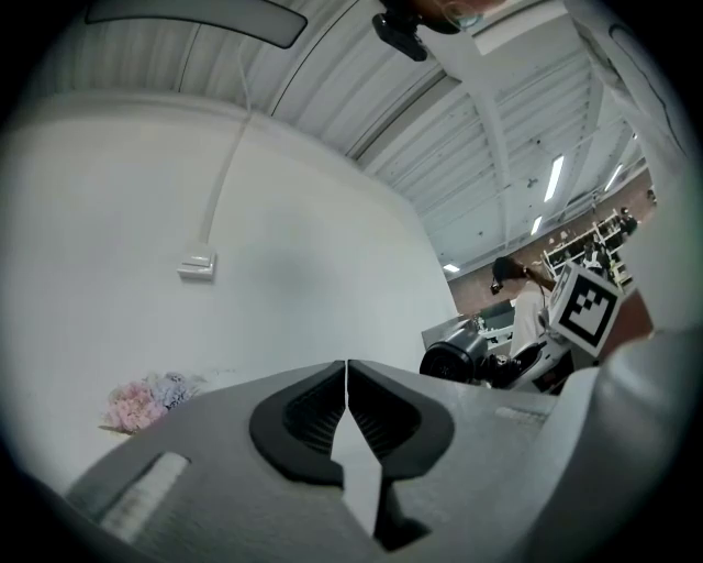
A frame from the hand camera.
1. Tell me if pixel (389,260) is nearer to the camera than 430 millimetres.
Nope.
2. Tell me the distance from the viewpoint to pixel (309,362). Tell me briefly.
The camera sees pixel (309,362) at a depth of 455 millimetres.
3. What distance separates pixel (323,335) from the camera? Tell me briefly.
By my estimate, pixel (323,335) is 521 millimetres from the camera.
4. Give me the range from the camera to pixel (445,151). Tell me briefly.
The z-distance from the camera to pixel (445,151) is 1370 millimetres.
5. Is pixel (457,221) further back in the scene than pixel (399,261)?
Yep.
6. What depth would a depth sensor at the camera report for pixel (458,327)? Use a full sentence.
From where the picture was taken, pixel (458,327) is about 1090 millimetres away.
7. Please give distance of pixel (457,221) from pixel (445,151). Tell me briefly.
The distance from pixel (457,221) to pixel (445,151) is 1699 millimetres.
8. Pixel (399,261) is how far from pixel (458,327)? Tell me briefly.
Pixel (458,327) and pixel (399,261) are 677 millimetres apart.
